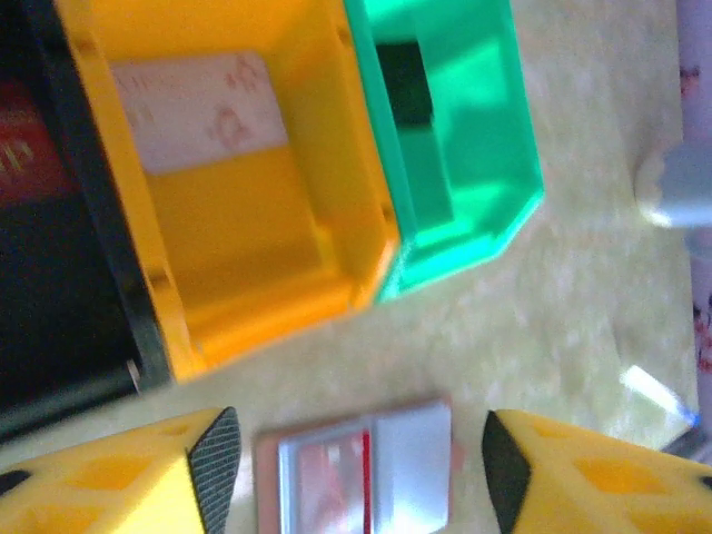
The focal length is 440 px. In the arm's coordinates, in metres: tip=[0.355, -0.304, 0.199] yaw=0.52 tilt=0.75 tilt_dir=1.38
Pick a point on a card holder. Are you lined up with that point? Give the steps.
Card holder: pixel (367, 473)
Where the gripper would land, going straight down: (214, 331)
Offset right in the picture ≈ 0.114 m
Offset up in the picture ≈ -0.108 m
Picture right, in the arm's axes = (cos(yaw), sin(yaw)) = (cos(0.52), sin(0.52)) = (0.868, 0.497)
Picture up, in the arm's axes = (-sin(yaw), cos(yaw)) = (-0.497, 0.868)
Move = offset right × picture right + offset up × picture up = 0.114 × (0.868, 0.497) + (-0.108) × (-0.497, 0.868) = (0.153, -0.037) m
New position = tip + move = (0.355, -0.304) + (0.153, -0.037) = (0.508, -0.341) m
Distance to move = √(0.153² + (-0.037)²) = 0.157 m
Lined up (within 0.02 m)? 0.157 ≥ 0.02, so no
